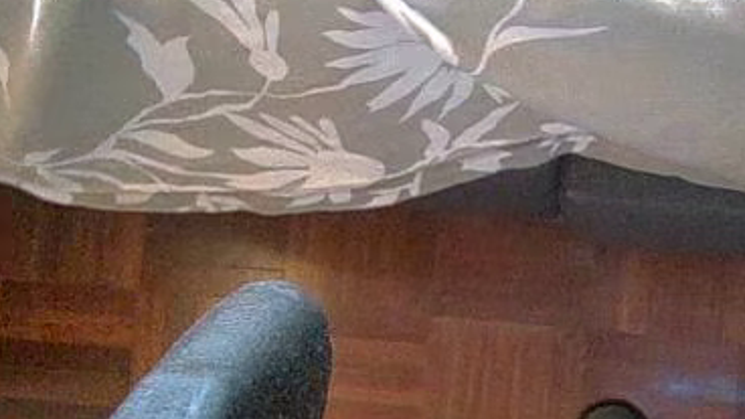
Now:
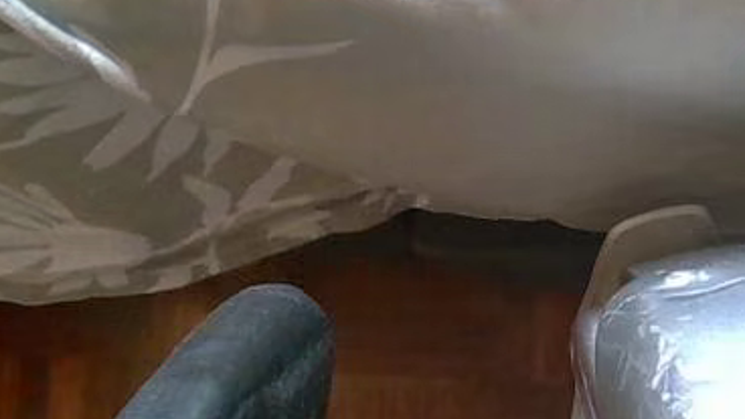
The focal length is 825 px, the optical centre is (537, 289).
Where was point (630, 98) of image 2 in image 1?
out of view
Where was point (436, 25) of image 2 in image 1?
[673, 17]
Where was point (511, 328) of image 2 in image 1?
[601, 282]
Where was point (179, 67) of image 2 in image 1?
[481, 40]
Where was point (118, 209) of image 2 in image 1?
[368, 148]
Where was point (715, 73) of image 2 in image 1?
out of view
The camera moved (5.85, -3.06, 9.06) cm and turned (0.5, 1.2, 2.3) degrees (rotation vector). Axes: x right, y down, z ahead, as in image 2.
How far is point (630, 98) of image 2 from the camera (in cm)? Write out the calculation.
Match in image 1: out of view, so can't triangulate
Estimated depth ≈ 20.1 cm
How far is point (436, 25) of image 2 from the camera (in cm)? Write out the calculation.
Match in image 1: (673, 17)
Lens distortion: small
With the camera's turn undone = (673, 17) rotated by (-0.5, -1.2, -2.3) degrees = (644, 21)
Parallax in x = 644 - 436 = 208 px
Pixels from centre = 644 - 537 = 107 px
Depth = (focal length · move right - pixels from centre · move ahead) / parallax = (825 · 5.85 - 107 · 9.06) / 208 = (4826.25 - 969.42) / 208 = 3856.83 / 208 = 18.5 cm
